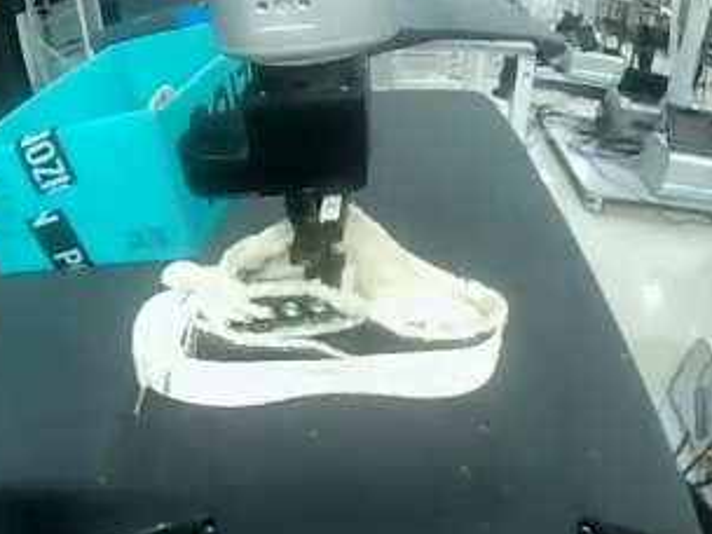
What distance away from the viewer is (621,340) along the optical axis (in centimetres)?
36.5

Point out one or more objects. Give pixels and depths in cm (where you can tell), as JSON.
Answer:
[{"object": "teal shoebox", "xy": [87, 160], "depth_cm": 38.7}, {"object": "shoe", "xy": [331, 324]}]

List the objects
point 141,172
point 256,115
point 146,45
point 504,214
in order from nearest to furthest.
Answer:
point 256,115 → point 141,172 → point 504,214 → point 146,45

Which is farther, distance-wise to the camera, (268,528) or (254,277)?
(254,277)

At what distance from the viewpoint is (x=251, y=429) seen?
1.058 feet

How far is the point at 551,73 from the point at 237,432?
288.6 centimetres

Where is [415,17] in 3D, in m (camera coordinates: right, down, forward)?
(0.177, -0.816, 1.458)

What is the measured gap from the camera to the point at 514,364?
1.162 ft

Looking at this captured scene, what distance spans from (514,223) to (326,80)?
318 millimetres

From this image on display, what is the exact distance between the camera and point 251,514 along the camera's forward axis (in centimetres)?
27.3

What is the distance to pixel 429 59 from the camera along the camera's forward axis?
1361mm

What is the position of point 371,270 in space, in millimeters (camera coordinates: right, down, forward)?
(10, 2, 330)

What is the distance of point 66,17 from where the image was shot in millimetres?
2736

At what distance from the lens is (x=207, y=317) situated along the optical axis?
1.044 feet

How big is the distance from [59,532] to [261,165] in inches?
10.87

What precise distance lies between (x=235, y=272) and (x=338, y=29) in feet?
0.571

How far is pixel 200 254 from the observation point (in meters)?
0.468

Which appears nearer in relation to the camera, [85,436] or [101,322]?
[85,436]
